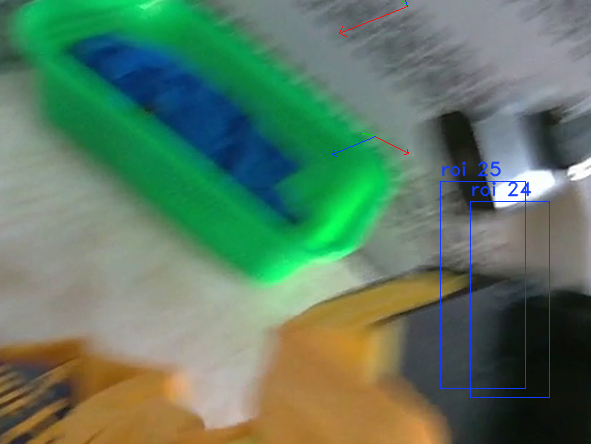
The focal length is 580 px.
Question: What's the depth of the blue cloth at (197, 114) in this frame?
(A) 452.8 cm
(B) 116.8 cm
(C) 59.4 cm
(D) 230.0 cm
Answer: (C)

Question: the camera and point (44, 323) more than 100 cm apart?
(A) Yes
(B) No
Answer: (B)

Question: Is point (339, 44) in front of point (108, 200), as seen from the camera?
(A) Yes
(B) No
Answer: (B)

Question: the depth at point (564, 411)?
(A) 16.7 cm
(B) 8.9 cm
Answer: (A)

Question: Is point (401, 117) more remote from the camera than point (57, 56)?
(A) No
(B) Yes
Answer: (B)

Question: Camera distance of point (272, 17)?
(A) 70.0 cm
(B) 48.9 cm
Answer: (A)

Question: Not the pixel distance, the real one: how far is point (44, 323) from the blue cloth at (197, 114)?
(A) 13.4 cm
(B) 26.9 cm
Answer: (B)

